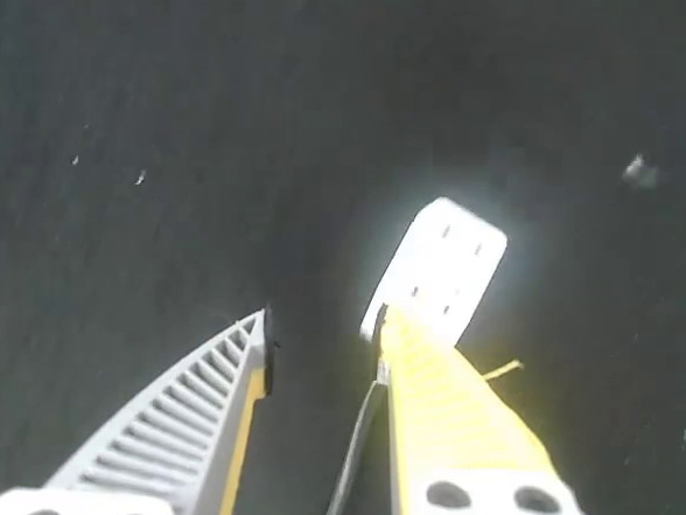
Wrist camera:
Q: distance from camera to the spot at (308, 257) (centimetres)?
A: around 18.9 centimeters
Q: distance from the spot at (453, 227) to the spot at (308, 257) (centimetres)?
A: around 5.5 centimeters
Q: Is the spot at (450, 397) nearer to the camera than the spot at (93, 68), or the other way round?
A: the spot at (450, 397)
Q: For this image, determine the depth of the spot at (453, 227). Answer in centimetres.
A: around 19.8 centimeters
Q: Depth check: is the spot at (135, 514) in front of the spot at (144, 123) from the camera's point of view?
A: yep
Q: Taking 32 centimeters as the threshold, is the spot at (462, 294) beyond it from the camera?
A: nope
